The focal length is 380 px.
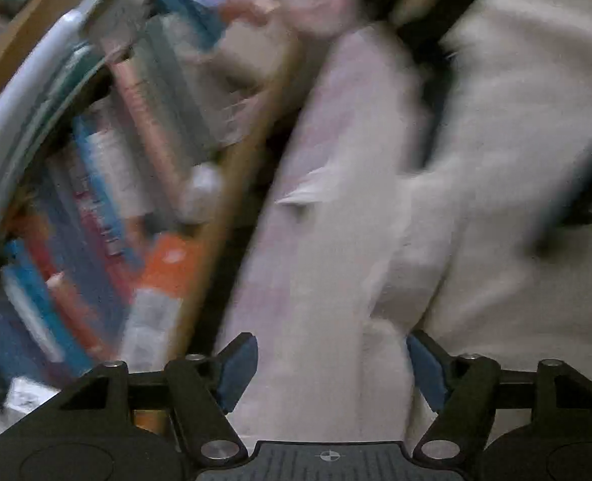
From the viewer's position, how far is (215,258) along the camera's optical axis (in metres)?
0.370

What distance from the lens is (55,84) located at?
288 millimetres

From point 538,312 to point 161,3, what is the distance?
52.3 centimetres

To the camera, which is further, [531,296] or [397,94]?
[397,94]

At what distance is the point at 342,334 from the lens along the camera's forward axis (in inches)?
8.00

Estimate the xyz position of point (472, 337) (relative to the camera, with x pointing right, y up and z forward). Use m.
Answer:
(0.070, -0.039, 0.137)

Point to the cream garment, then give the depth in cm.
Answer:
(507,202), 14.3 cm

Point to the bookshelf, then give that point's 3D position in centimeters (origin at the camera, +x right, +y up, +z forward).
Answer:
[103, 183], at (-20.6, 6.2, 36.8)

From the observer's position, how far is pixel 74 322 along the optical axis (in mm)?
352

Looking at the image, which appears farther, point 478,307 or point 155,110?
point 155,110

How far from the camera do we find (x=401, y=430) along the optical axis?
14.6cm

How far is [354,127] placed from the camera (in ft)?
0.895

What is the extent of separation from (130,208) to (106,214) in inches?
1.11

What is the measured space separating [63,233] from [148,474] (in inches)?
14.80

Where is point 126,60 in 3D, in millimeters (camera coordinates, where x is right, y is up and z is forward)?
(-205, 213, 385)

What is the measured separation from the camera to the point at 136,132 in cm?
39.5

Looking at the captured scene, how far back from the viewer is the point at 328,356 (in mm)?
205

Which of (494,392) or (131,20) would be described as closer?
(494,392)

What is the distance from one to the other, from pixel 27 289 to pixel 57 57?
234 mm
